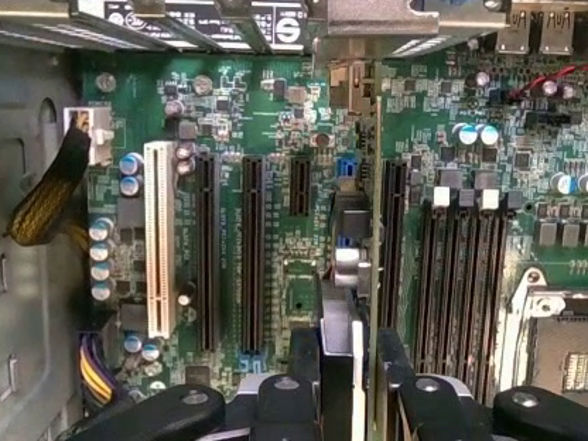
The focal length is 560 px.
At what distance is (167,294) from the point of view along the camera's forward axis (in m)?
0.24

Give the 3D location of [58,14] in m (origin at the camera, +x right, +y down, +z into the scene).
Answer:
(-0.055, -0.048, 0.128)

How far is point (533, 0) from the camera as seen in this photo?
19.6 cm

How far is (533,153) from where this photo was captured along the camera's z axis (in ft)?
0.80

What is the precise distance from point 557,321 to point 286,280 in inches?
5.03

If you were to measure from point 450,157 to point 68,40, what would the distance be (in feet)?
0.52

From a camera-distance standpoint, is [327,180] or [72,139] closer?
[72,139]

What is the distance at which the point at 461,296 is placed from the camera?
0.26m

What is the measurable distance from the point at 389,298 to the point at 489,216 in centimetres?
5.8

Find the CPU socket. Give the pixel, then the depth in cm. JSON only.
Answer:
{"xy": [584, 355], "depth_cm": 26.4}

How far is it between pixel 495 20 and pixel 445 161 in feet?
0.39

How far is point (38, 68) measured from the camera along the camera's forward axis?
0.22 meters

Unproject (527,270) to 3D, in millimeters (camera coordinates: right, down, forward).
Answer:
(107, 23, 254)

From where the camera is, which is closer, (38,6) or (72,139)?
(38,6)

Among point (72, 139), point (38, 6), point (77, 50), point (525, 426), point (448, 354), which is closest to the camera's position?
point (525, 426)

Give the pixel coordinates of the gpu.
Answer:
(348, 277)

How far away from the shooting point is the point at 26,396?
22.0 cm

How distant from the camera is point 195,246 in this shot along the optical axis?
0.826 feet

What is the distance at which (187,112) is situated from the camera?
242 millimetres
